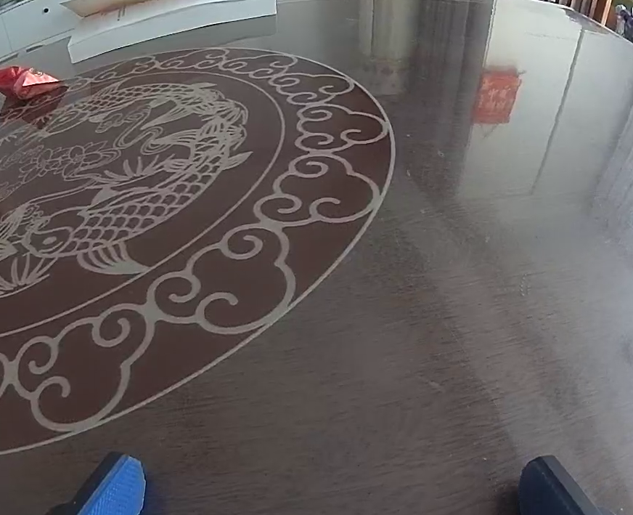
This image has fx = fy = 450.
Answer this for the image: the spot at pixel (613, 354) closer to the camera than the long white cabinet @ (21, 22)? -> Yes
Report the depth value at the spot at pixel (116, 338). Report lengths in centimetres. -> ~14 centimetres
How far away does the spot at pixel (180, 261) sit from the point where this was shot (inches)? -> ~6 inches
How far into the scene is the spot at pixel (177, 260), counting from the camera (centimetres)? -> ~16 centimetres
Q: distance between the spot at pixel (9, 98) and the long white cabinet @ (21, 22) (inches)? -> ~104 inches
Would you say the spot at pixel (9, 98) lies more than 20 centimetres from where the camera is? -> Yes
